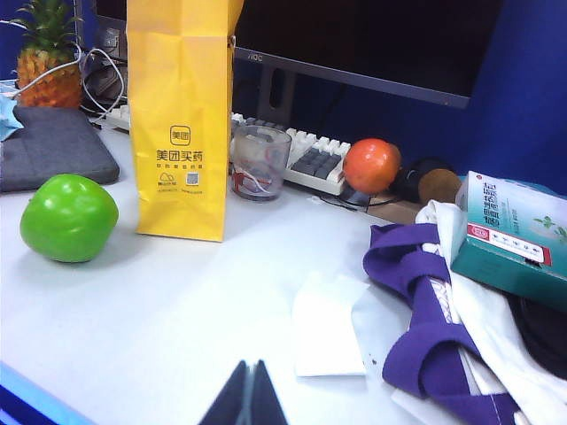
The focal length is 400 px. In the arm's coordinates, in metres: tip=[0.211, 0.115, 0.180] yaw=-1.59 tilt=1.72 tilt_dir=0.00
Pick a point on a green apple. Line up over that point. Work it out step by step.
Green apple: pixel (69, 217)
Spot straight below the gripper: below the picture
Gap right in the picture ≈ -0.170 m
Gap up in the picture ≈ 0.243 m
Picture right, in the arm's axes = (cos(yaw), sin(yaw)) = (cos(-1.59), sin(-1.59)) = (-0.019, -1.000)
Picture up, in the arm's axes = (-sin(yaw), cos(yaw)) = (1.000, -0.019)
Move = gap right × picture right + gap up × picture up = -0.170 × (-0.019, -1.000) + 0.243 × (1.000, -0.019) = (0.246, 0.165) m
Goal = tip + move = (0.211, 0.115) + (0.246, 0.165) = (0.457, 0.280) m
Length of the move = √(0.246² + 0.165²) = 0.296 m
Lined up to begin with (within 0.02 m)? 0.296 ≥ 0.02, so no
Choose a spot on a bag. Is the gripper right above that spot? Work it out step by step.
Bag: pixel (180, 39)
Spot straight below the gripper: below the picture
Gap right in the picture ≈ -0.102 m
Gap up in the picture ≈ 0.313 m
Picture right, in the arm's axes = (cos(yaw), sin(yaw)) = (cos(-1.59), sin(-1.59)) = (-0.019, -1.000)
Picture up, in the arm's axes = (-sin(yaw), cos(yaw)) = (1.000, -0.019)
Move = gap right × picture right + gap up × picture up = -0.102 × (-0.019, -1.000) + 0.313 × (1.000, -0.019) = (0.315, 0.096) m
Goal = tip + move = (0.211, 0.115) + (0.315, 0.096) = (0.526, 0.211) m
Length of the move = √(0.315² + 0.096²) = 0.329 m
Lined up (within 0.02 m)? 0.329 ≥ 0.02, so no
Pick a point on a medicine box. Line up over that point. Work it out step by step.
Medicine box: pixel (512, 234)
Spot straight below the gripper: below the picture
Gap right in the picture ≈ 0.219 m
Gap up in the picture ≈ 0.259 m
Picture right, in the arm's axes = (cos(yaw), sin(yaw)) = (cos(-1.59), sin(-1.59)) = (-0.019, -1.000)
Picture up, in the arm's axes = (-sin(yaw), cos(yaw)) = (1.000, -0.019)
Move = gap right × picture right + gap up × picture up = 0.219 × (-0.019, -1.000) + 0.259 × (1.000, -0.019) = (0.255, -0.224) m
Goal = tip + move = (0.211, 0.115) + (0.255, -0.224) = (0.466, -0.109) m
Length of the move = √(0.255² + (-0.224)²) = 0.339 m
Lined up to begin with (within 0.02 m)? 0.339 ≥ 0.02, so no
